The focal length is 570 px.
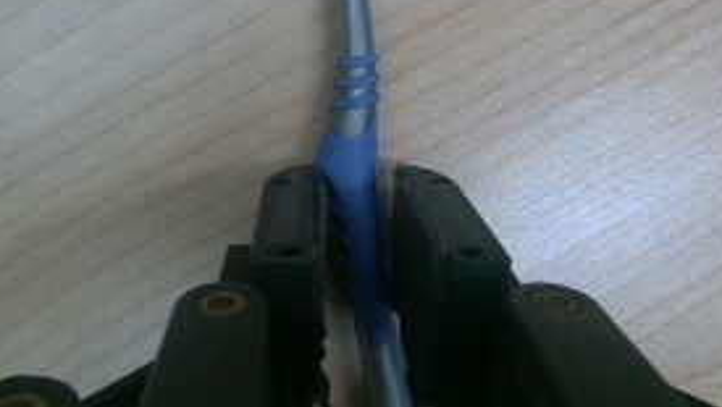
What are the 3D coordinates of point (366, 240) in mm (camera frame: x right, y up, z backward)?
(1, -6, -93)

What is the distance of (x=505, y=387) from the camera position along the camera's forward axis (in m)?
0.072

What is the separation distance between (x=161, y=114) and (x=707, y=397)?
4.79 inches

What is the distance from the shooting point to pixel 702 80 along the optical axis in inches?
4.53

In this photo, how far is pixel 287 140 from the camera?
4.23 inches

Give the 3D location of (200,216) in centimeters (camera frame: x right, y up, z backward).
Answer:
(-3.1, -0.3, -10.7)

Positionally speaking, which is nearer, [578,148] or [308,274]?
[308,274]

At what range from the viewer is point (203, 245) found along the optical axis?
0.353ft

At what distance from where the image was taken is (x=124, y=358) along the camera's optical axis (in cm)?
10.8

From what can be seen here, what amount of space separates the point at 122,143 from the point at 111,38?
0.020 metres

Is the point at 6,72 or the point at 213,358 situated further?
the point at 6,72

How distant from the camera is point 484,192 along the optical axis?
113 mm

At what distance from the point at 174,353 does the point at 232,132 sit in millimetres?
55

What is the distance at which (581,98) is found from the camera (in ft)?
0.370

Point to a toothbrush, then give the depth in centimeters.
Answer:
(350, 106), 9.0 centimeters

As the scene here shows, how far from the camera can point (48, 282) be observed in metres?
0.105

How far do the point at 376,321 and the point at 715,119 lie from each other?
0.254 ft

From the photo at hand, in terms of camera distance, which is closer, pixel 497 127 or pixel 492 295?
pixel 492 295
